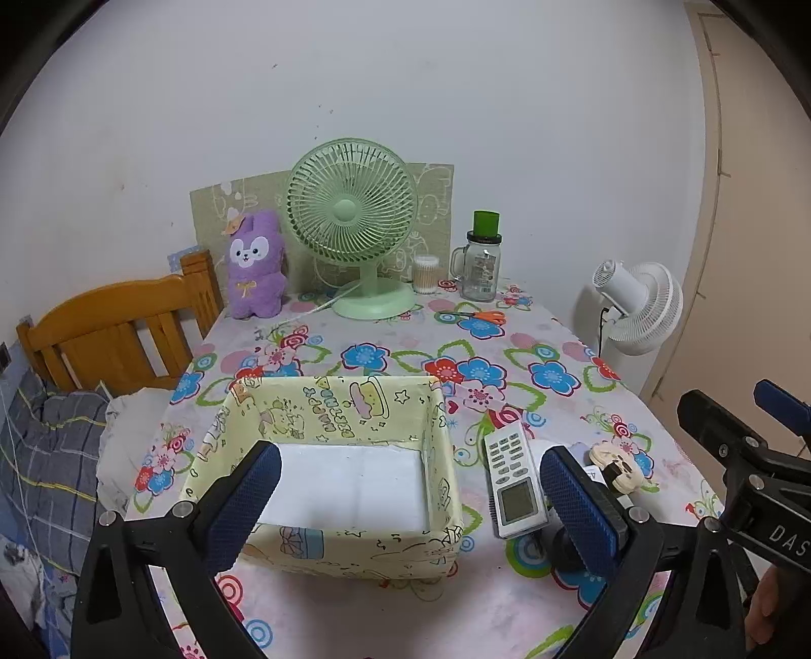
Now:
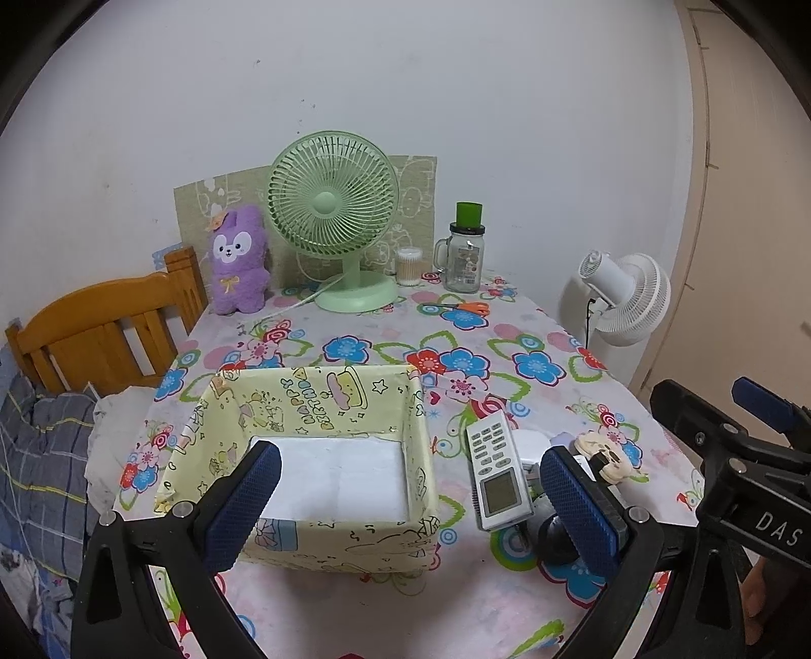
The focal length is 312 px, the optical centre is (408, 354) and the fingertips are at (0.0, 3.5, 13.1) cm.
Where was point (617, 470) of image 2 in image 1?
[629, 480]
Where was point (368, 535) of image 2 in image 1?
[394, 544]
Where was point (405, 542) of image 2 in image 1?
[429, 550]
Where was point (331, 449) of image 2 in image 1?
[351, 457]
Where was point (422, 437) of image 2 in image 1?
[446, 449]
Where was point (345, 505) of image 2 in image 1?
[366, 513]
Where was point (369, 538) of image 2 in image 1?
[395, 547]
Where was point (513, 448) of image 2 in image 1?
[529, 458]
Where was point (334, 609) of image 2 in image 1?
[353, 615]
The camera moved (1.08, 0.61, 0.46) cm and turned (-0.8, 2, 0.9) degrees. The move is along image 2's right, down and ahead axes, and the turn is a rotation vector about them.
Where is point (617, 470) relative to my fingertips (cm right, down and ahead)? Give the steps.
Same point in image 1: (629, 480)
Lens distortion: too large to triangulate
Depth ≈ 24.9 cm
Right of the camera ≈ 21.2 cm
Down from the camera ≈ 11.8 cm
Offset = (right, down, depth) − fingertips = (21.2, 11.8, 24.9) − (0.0, 3.5, 13.1) = (21.2, 8.3, 11.8) cm
Between the fingers? no
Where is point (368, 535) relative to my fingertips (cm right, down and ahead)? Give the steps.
Same point in image 1: (394, 544)
Lens distortion: too large to triangulate
Depth ≈ 15.5 cm
Right of the camera ≈ -2.3 cm
Down from the camera ≈ 10.3 cm
Offset = (right, down, depth) − fingertips = (-2.3, 10.3, 15.5) − (0.0, 3.5, 13.1) = (-2.3, 6.8, 2.4) cm
Between the fingers? no
